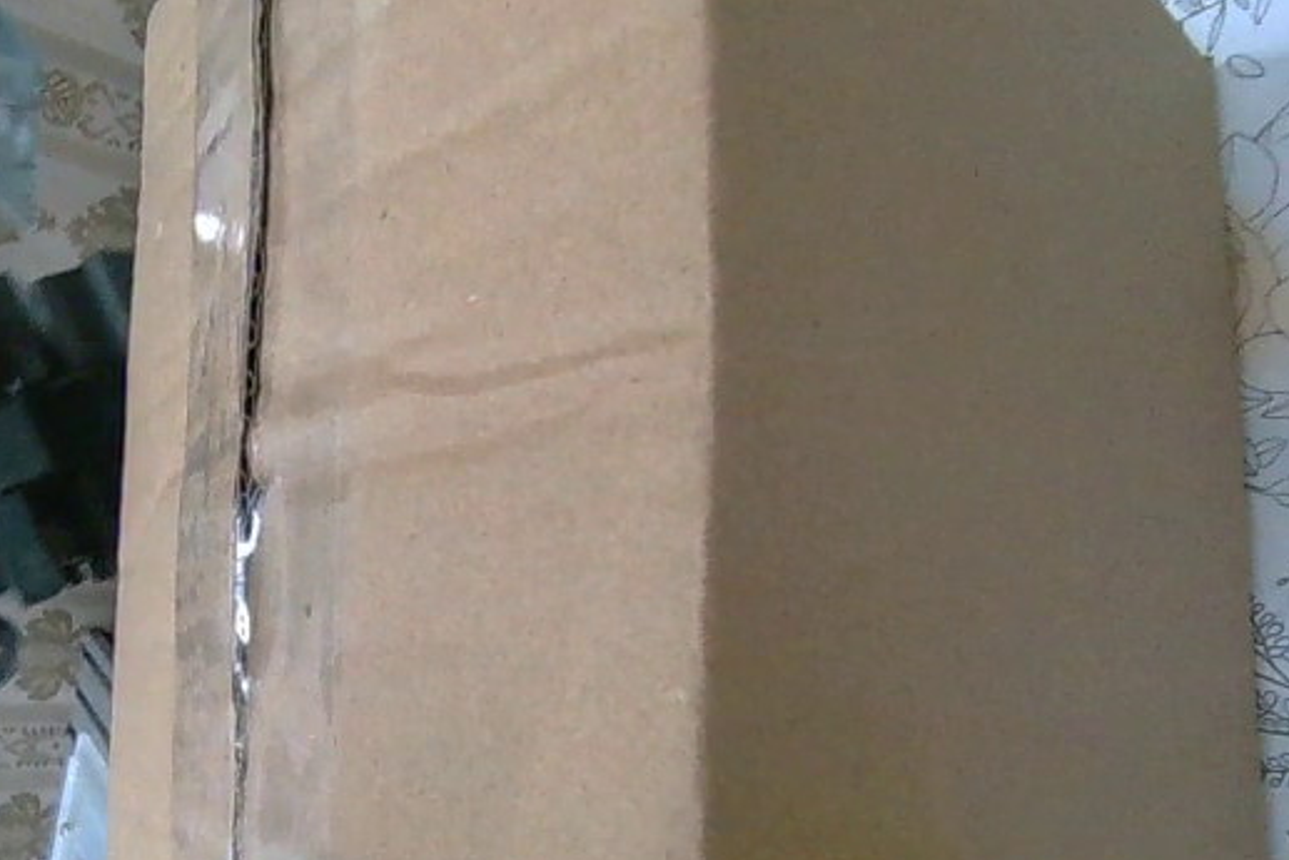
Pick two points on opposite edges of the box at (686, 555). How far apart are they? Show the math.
Real size ≈ 20.9 cm
Edges: (123, 555), (1247, 555)
Apparent size = 1247 − 123 = 1124 px
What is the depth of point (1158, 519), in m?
0.147
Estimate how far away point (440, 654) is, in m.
0.100
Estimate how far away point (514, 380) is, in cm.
9.4
